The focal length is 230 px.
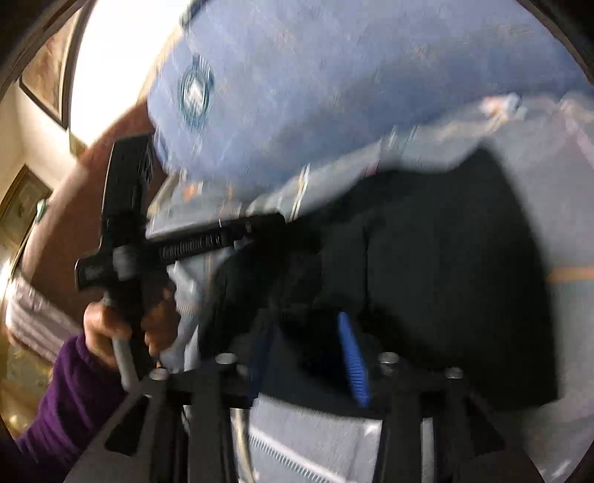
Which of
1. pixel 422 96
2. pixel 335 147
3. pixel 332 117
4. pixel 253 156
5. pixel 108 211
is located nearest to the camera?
pixel 108 211

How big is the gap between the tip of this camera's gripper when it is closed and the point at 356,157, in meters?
0.282

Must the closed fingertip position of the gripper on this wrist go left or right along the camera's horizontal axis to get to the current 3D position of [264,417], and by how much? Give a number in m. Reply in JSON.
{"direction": "left", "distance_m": 0.041}

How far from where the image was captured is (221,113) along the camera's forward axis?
0.365 meters

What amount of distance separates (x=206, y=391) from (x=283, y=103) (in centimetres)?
40.0

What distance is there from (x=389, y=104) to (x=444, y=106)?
0.085 meters

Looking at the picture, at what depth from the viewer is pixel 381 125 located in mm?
296

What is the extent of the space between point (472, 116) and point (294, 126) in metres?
0.285

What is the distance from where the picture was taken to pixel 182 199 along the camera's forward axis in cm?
44.1

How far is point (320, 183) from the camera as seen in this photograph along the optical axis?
1.152 ft

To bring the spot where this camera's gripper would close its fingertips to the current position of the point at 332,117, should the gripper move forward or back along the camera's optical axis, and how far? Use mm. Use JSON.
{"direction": "forward", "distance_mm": 184}

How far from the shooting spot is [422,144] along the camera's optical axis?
0.234m

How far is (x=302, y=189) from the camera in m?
0.382

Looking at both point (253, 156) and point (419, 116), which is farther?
point (253, 156)

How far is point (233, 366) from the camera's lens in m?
0.078

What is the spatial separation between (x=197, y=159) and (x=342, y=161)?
35.4cm

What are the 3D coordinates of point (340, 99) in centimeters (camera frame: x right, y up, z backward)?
(5.7, 23.8, -28.5)

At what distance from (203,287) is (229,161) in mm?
274

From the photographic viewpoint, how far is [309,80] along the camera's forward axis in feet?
0.915

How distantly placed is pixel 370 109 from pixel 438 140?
0.118 m

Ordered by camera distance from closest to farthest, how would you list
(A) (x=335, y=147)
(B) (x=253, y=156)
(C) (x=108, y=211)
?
1. (C) (x=108, y=211)
2. (A) (x=335, y=147)
3. (B) (x=253, y=156)

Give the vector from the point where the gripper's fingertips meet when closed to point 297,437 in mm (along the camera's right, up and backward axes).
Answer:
(-6, -134, -36)

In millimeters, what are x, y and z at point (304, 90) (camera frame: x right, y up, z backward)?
(2, 263, -294)

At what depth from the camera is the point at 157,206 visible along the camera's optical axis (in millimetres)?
553

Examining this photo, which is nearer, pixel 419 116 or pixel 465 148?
pixel 465 148

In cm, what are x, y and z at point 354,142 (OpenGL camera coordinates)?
(8.5, 18.7, -33.8)

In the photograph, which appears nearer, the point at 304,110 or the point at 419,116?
the point at 419,116
